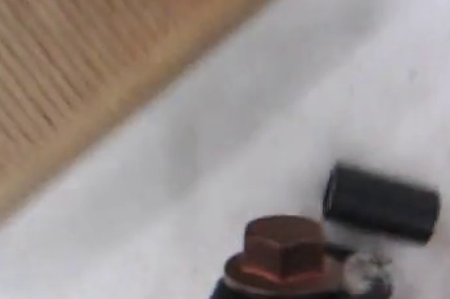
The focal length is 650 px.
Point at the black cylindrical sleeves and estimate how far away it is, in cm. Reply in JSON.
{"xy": [381, 202], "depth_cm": 22.2}
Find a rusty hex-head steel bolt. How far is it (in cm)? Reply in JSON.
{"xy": [282, 251], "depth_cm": 10.2}
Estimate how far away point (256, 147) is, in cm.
23.2
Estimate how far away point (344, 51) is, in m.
0.233
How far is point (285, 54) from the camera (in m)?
0.232
